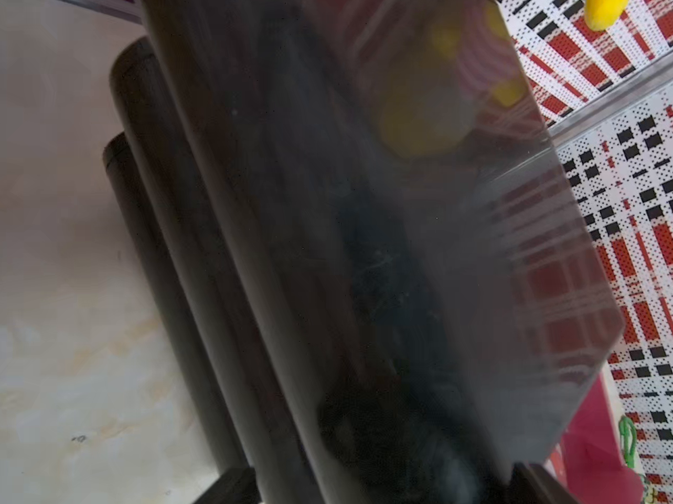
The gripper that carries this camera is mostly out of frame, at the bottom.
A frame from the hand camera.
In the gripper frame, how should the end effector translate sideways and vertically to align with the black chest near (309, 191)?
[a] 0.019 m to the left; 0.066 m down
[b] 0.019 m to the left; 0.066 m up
[b]
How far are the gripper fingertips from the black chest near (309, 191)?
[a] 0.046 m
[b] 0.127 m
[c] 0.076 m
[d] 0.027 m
[c]
